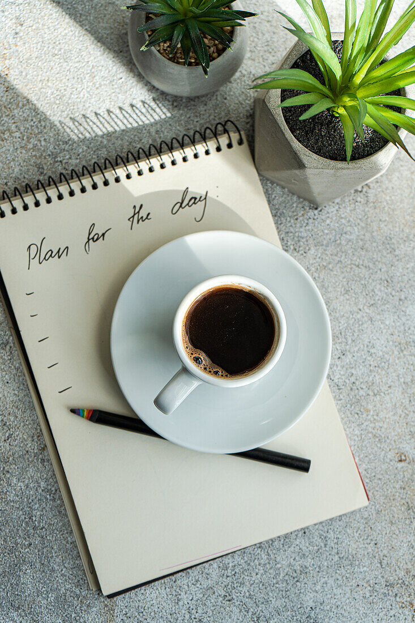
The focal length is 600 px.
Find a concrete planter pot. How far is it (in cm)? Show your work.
Location: (303, 161)
Endpoints: (255, 111), (358, 187)
Size in pixels = sqrt((358 - 255)**2 + (187 - 111)**2) = 128 px
True size ~ 6.9 cm
Depth = focal length * true size / size in pixels = 600 * 6.9 / 128 = 32.3 cm
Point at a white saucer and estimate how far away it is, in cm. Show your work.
Location: (210, 401)
Endpoints: (141, 265), (294, 422)
Size in pixels = sqrt((294 - 141)**2 + (422 - 265)**2) = 219 px
True size ~ 12.2 cm
Depth = focal length * true size / size in pixels = 600 * 12.2 / 219 = 33.4 cm
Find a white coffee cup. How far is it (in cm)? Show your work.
Location: (195, 372)
Endpoints: (159, 409), (268, 290)
Size in pixels = sqrt((268 - 159)**2 + (409 - 290)**2) = 161 px
True size ~ 8.2 cm
Depth = focal length * true size / size in pixels = 600 * 8.2 / 161 = 30.6 cm
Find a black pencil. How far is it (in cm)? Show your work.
Location: (147, 431)
Endpoints: (70, 410), (308, 466)
Size in pixels = sqrt((308 - 70)**2 + (466 - 410)**2) = 244 px
True size ~ 14.2 cm
Depth = focal length * true size / size in pixels = 600 * 14.2 / 244 = 34.9 cm
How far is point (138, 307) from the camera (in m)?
0.33
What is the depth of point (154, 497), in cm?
35.1
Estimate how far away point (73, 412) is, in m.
0.35
